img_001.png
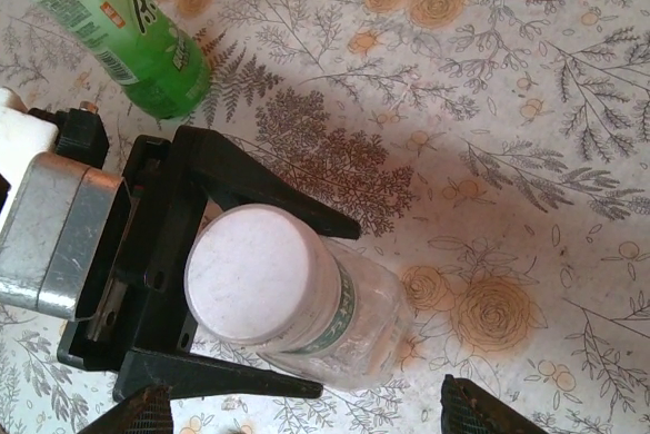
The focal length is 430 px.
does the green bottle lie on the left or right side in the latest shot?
Left

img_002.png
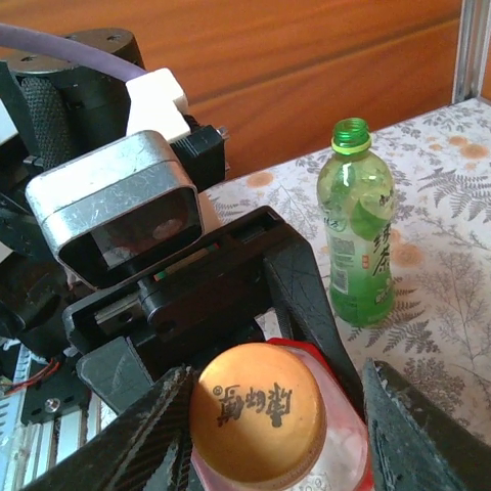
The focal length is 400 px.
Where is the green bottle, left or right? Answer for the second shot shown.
Right

